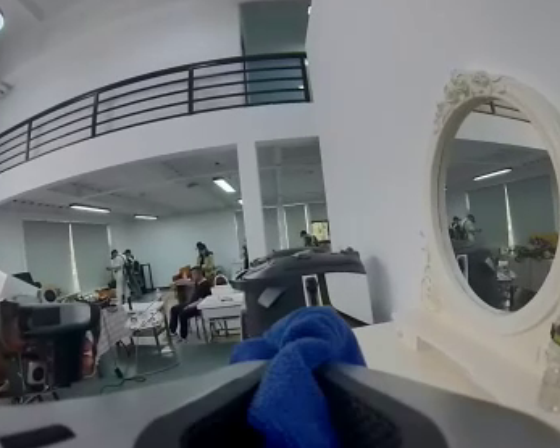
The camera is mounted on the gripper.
Estimate depth: the surface at (413, 447). Report lengths in centimeters.
4 centimetres
Measure the surface at (413, 447) to the surface at (307, 113), straight line. Report lengths in centimeters.
330 centimetres
Distance between the surface at (194, 58) and the surface at (133, 86) please
Report lengths in centimeters.
101 centimetres
Distance, the surface at (108, 102) to the surface at (291, 81) (centimeters)?
277 centimetres
Need depth of the surface at (194, 58) from the camera. Report lengths in centimeters.
325 centimetres
